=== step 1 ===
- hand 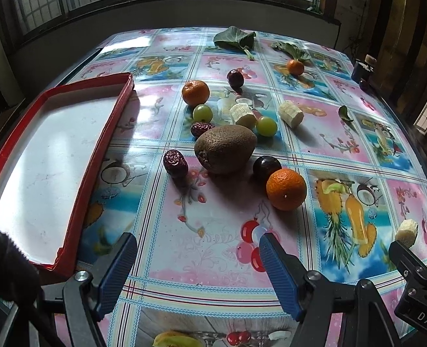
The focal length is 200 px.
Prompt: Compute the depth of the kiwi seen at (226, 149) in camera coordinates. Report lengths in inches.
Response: Approx. 6.5 inches

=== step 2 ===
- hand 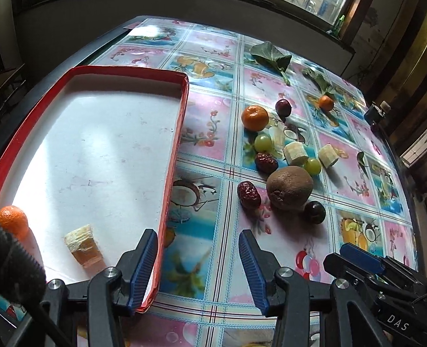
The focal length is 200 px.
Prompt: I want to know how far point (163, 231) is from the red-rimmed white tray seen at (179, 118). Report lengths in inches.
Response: Approx. 5.4 inches

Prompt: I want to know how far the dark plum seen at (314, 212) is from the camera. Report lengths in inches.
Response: Approx. 8.0 inches

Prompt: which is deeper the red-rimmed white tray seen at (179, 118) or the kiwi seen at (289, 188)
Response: The red-rimmed white tray

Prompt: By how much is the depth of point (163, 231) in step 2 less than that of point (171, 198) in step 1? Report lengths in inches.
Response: 1.4 inches

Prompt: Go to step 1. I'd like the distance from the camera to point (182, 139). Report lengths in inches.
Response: Approx. 8.8 inches

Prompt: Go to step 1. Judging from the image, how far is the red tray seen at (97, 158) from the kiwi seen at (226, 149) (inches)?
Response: Approx. 4.9 inches

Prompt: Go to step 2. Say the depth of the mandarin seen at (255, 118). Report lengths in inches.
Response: Approx. 9.9 inches

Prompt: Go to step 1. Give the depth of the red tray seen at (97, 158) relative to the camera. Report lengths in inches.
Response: Approx. 6.8 inches

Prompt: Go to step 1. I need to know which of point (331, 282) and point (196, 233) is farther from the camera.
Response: Point (196, 233)

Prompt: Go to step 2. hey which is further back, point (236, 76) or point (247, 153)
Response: Point (236, 76)

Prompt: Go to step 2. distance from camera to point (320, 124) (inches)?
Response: Approx. 13.5 inches

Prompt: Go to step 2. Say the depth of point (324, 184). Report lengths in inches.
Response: Approx. 10.1 inches

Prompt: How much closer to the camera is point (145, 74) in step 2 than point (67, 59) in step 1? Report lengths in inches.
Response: 31.3 inches

